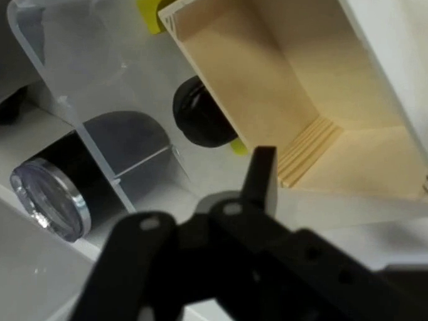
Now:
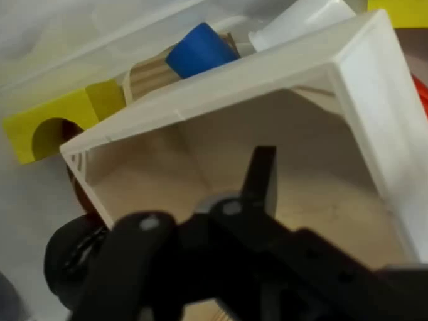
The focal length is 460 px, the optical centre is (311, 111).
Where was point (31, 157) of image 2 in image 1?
[157, 29]
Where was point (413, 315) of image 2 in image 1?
on the gripper
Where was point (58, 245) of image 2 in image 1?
[179, 95]
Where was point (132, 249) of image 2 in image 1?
on the gripper
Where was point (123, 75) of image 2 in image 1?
out of view
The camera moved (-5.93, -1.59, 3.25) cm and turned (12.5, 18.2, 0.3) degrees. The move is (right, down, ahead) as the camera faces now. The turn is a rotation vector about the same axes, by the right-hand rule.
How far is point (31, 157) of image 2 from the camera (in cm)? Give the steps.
In image 1: (157, 29)
Lens distortion: small
Corrected for the turn = (157, 29) rotated by (-12.5, -18.2, -0.3) degrees = (-28, 127)
Parallax in x = -28 - 31 = -59 px
Pixels from centre = -28 - 311 = -339 px
Depth = (focal length * move right - pixels from centre * move ahead) / parallax = (460 * (-5.93) - (-339) * 3.25) / (-59) = (-2727.8 - (-1101.75)) / (-59) = -1626.05 / (-59) = 27.6 cm
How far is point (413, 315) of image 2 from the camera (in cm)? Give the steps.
In image 1: it moves with the camera, so can't triangulate
Depth ≈ 7.3 cm
